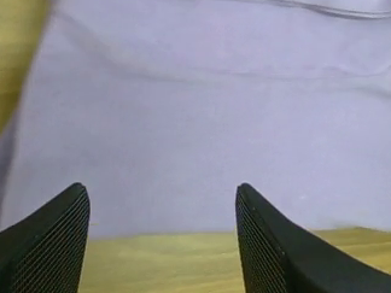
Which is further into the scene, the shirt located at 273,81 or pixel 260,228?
shirt located at 273,81
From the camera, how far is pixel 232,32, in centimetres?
27.5
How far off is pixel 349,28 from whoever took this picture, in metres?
0.313
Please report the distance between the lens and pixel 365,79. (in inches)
12.8
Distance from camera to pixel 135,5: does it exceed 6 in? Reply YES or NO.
YES
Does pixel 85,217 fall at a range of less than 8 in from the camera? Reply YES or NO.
YES
